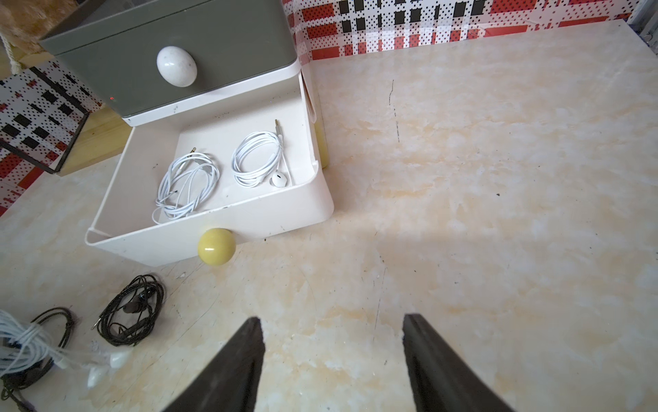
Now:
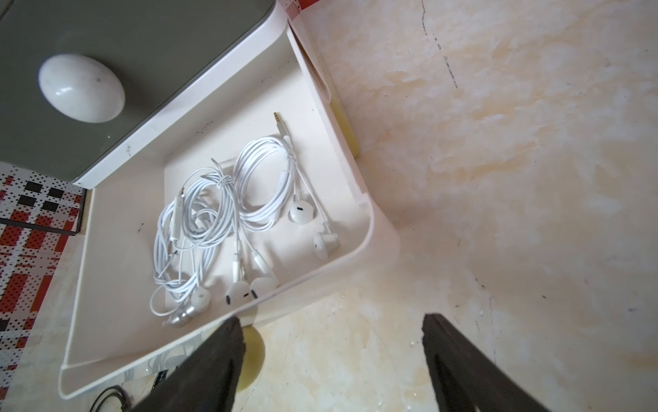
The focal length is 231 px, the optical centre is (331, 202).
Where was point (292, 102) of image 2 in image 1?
[289, 116]
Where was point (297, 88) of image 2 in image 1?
[295, 109]
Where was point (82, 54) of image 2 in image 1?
[182, 48]
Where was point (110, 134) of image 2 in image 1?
[169, 95]
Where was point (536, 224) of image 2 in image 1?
[421, 230]
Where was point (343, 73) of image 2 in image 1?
[330, 112]
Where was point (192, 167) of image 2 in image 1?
[204, 137]
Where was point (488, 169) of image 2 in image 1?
[404, 194]
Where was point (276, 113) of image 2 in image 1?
[276, 120]
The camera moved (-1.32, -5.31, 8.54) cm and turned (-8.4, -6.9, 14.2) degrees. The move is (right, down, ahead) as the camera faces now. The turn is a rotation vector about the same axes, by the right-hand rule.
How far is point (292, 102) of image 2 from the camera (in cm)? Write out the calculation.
In image 1: (289, 116)
Lens distortion: small, but non-square pixels can throw off triangulation
Depth by eye: about 19.4 cm
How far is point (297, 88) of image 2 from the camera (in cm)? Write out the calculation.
In image 1: (295, 109)
Lens distortion: small, but non-square pixels can throw off triangulation
Depth by eye: about 19.5 cm
